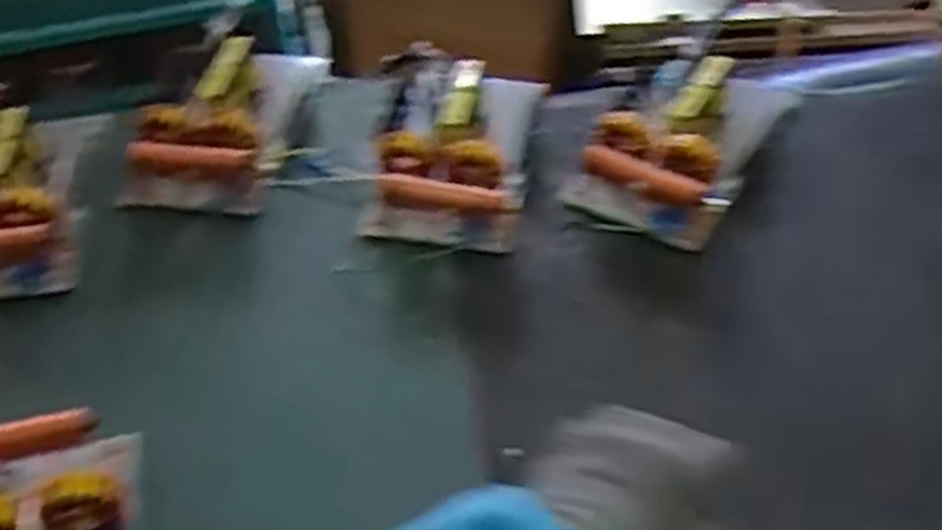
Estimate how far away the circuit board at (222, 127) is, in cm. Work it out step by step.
Opposite edges: (116, 205), (328, 59)
Actual size ≈ 23.2 cm
Apparent size = √((328 − 116)² + (205 − 59)²) = 257 px
Focal length ≈ 940 px
Depth = focal length × actual size ÷ apparent size = 940 × 23.2 ÷ 257 = 84.9 cm
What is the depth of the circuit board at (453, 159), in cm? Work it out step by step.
Opposite edges: (472, 59), (434, 245)
Actual size ≈ 16.4 cm
Apparent size = √((472 − 434)² + (245 − 59)²) = 190 px
Depth = focal length × actual size ÷ apparent size = 940 × 16.4 ÷ 190 = 81.1 cm
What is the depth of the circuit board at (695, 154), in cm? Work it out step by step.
Opposite edges: (732, 58), (619, 230)
Actual size ≈ 18.2 cm
Apparent size = √((732 − 619)² + (230 − 58)²) = 206 px
Depth = focal length × actual size ÷ apparent size = 940 × 18.2 ÷ 206 = 83.0 cm
